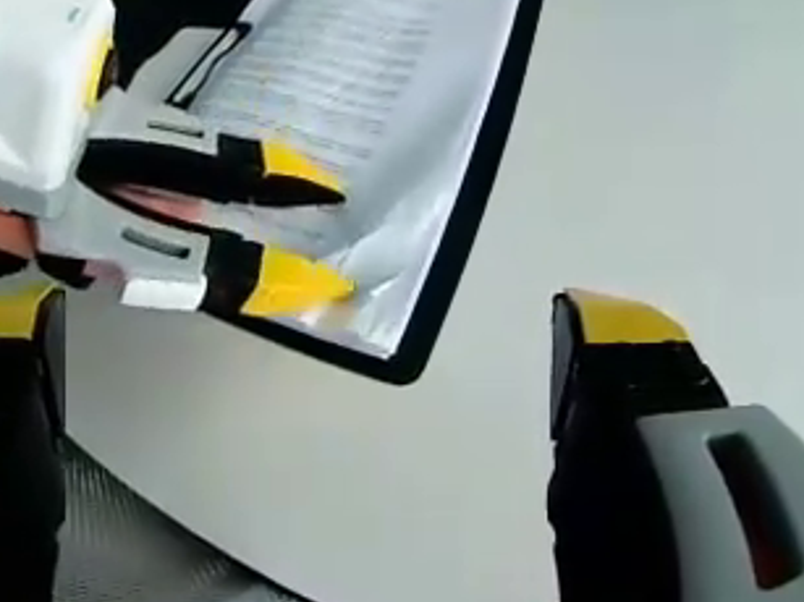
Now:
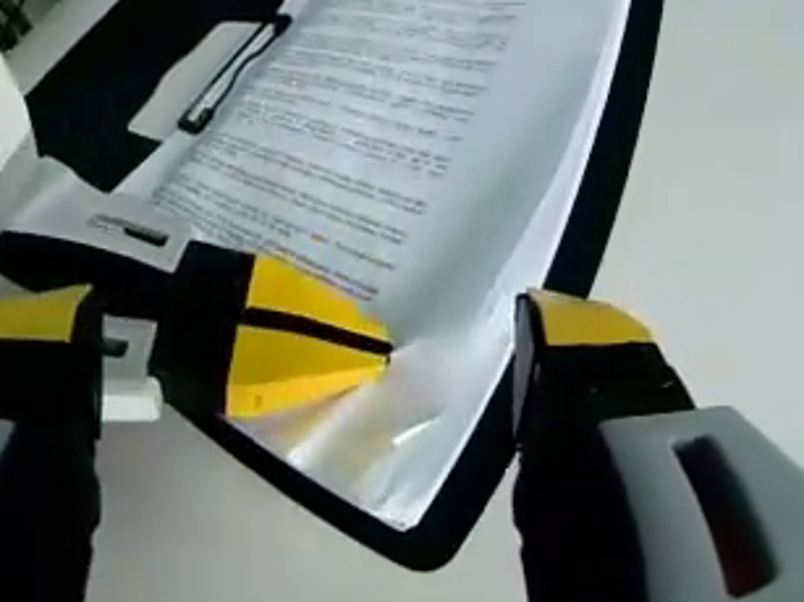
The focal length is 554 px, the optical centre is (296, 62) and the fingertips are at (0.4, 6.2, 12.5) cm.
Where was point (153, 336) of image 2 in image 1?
[207, 243]
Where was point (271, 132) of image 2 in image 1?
[249, 103]
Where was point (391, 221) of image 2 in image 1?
[346, 163]
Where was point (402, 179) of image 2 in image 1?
[352, 136]
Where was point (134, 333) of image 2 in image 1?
[194, 242]
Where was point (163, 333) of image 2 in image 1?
[214, 242]
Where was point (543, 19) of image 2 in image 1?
[448, 34]
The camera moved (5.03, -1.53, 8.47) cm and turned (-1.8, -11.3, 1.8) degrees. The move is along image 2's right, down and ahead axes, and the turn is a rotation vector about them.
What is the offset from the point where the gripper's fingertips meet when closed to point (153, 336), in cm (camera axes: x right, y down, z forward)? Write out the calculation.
In image 1: (207, 243)
Lens distortion: too large to triangulate
Depth by eye ≈ 13.3 cm
Right of the camera ≈ -3.9 cm
Down from the camera ≈ 7.4 cm
Offset = (right, down, depth) - fingertips = (-3.9, 7.4, 13.3) - (0.4, 6.2, 12.5) = (-4.3, 1.2, 0.8) cm
Would the fingertips close on that exact spot? maybe
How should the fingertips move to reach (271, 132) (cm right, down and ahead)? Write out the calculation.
In image 1: (249, 103)
Lens distortion: small
Without the rotation = (249, 103) rotated by (1.8, 11.3, -1.8) degrees = (360, 85)
Shift in x = 360 - 271 = 89 px
Pixels from centre = 360 - 296 = 64 px
Depth = (focal length × move right - pixels from centre × move ahead) / shift = (554 × 5.03 - 64 × 8.47) / 89 = (2786.62 - 542.08) / 89 = 2244.54 / 89 = 25.2 cm
Right of the camera = (x - centre x) × depth / focal length = (271 - 296) × 25.2 / 554 = -1.1 cm
Down from the camera = (y - centre y) × depth / focal length = (132 - 62) × 25.2 / 554 = 3.2 cm
Offset = (right, down, depth) - fingertips = (-1.1, 3.2, 25.2) - (0.4, 6.2, 12.5) = (-1.5, -3.0, 12.7) cm
Would the fingertips close on that exact spot? no
